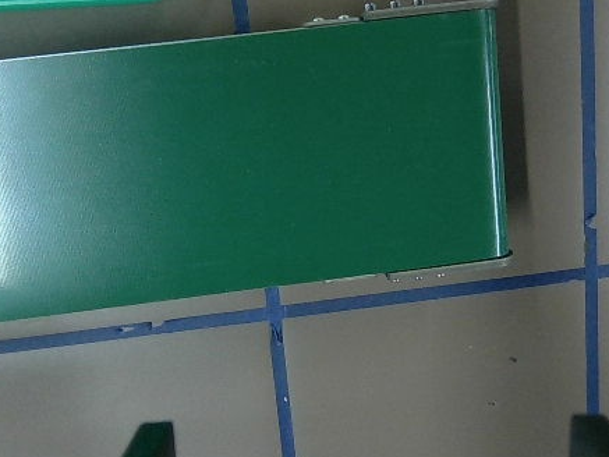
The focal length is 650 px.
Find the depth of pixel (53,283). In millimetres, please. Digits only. 388
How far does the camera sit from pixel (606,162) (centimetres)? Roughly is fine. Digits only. 46
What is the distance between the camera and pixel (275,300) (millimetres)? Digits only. 472
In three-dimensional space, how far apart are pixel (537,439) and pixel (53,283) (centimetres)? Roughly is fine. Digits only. 38
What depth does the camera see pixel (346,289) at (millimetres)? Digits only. 473
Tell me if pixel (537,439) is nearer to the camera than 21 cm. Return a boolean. false
